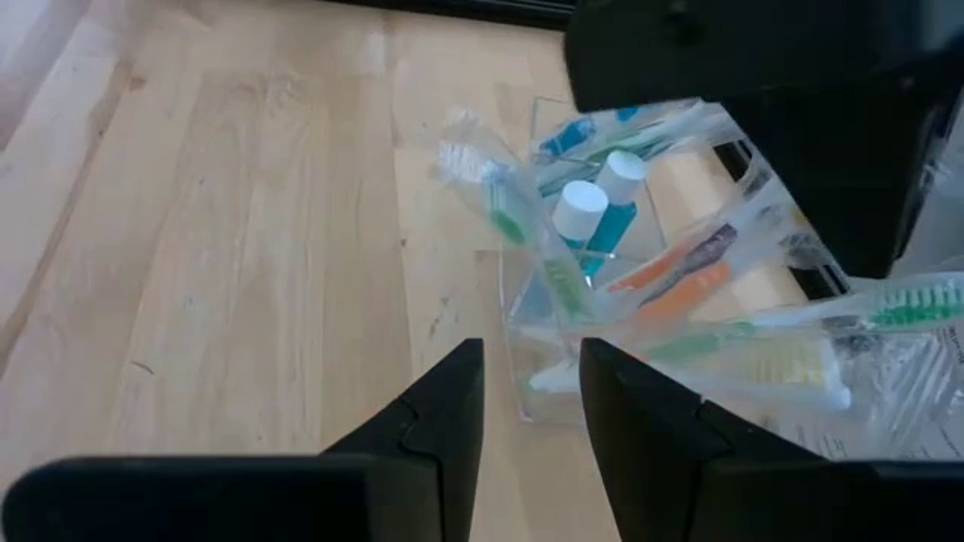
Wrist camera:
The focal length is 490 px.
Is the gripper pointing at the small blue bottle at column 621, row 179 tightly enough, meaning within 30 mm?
No.
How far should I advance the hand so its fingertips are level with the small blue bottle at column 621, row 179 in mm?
155 mm.
